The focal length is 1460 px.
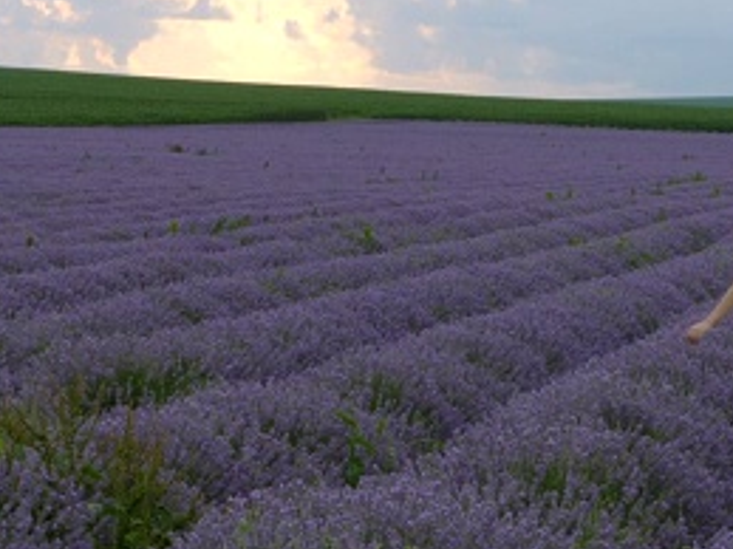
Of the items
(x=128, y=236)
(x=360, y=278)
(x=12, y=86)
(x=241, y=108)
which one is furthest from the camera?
(x=12, y=86)

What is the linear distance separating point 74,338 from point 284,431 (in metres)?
3.04

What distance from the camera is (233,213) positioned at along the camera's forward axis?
17.5 meters

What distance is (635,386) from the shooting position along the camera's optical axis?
7.14 meters

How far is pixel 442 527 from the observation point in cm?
435

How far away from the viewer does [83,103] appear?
5949cm

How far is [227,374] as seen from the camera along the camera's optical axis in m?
8.15

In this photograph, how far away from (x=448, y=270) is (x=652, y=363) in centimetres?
423

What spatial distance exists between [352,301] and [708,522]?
15.2 ft

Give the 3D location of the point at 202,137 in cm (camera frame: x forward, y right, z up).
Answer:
(4195, -468, 393)

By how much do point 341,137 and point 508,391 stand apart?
1460 inches

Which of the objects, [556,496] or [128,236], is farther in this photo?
[128,236]

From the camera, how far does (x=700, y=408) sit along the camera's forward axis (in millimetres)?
7230

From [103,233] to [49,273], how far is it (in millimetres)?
3554

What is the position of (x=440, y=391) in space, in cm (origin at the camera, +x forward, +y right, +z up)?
(765, 39, -61)

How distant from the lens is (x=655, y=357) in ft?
26.8

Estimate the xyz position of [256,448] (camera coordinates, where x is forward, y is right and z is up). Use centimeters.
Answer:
(607, -45, -72)

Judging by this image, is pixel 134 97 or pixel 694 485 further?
pixel 134 97

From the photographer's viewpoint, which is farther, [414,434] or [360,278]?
[360,278]

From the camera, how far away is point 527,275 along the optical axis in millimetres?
12399

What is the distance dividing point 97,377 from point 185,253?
5674 mm

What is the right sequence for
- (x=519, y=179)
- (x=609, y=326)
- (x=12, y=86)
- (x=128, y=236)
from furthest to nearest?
(x=12, y=86)
(x=519, y=179)
(x=128, y=236)
(x=609, y=326)

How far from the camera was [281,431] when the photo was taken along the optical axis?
6.35m
